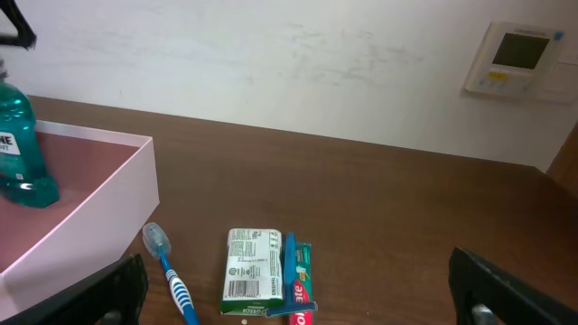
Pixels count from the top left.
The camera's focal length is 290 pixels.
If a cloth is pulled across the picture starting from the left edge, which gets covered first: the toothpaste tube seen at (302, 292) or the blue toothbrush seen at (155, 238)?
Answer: the blue toothbrush
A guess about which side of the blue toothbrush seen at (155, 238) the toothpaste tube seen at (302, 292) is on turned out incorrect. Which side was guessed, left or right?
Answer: left
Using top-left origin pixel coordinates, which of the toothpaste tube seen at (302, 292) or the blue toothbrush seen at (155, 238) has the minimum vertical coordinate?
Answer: the blue toothbrush
